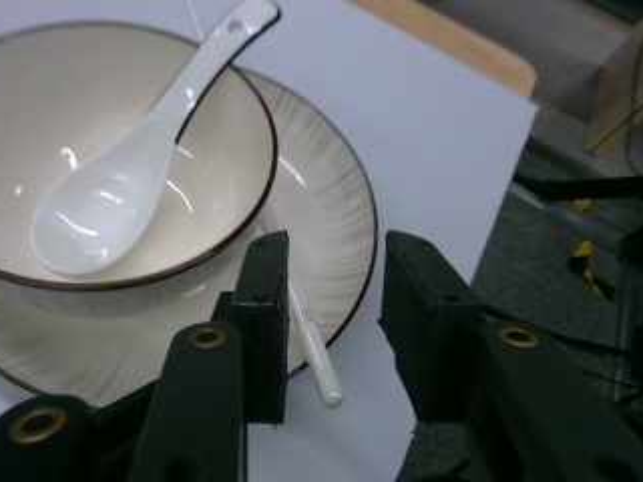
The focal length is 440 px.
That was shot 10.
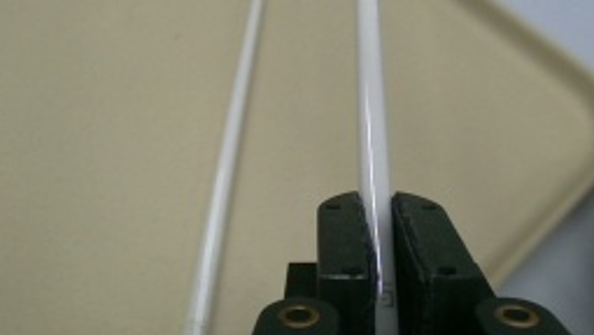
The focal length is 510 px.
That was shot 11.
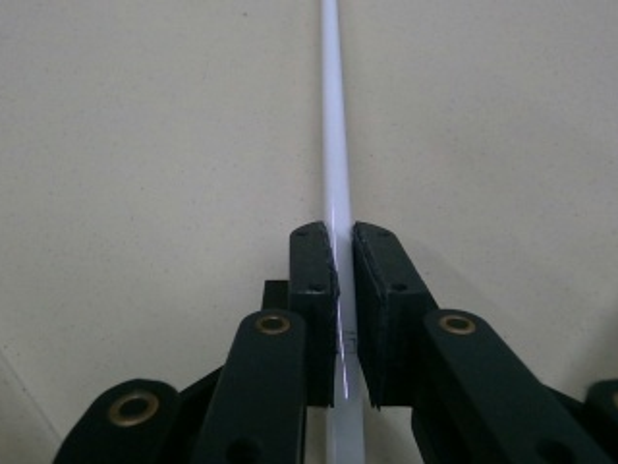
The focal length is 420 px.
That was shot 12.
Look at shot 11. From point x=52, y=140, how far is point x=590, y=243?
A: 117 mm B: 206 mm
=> B: 206 mm
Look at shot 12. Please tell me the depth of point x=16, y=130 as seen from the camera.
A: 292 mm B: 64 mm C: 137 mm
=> C: 137 mm
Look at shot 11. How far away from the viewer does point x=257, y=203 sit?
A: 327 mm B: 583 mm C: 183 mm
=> C: 183 mm
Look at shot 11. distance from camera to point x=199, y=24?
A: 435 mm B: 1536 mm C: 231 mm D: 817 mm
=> C: 231 mm
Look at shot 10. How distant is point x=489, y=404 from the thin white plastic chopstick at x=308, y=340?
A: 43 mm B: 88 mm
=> B: 88 mm
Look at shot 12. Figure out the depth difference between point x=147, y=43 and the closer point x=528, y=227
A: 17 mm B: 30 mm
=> B: 30 mm
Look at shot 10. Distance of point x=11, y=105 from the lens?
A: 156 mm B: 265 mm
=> A: 156 mm
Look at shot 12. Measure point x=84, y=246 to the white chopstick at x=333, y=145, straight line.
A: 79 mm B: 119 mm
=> A: 79 mm
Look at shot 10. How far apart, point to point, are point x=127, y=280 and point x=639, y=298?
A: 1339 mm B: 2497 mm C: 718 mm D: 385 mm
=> A: 1339 mm
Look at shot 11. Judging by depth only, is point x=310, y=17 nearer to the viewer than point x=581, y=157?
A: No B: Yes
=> A: No
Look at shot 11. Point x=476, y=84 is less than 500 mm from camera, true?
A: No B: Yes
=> B: Yes
